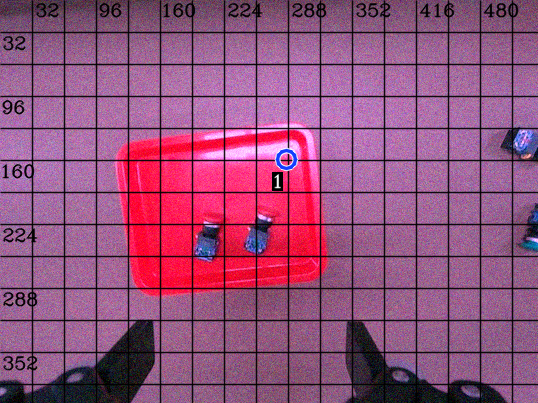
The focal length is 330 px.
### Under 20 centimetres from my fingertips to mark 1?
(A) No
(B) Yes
(A) No

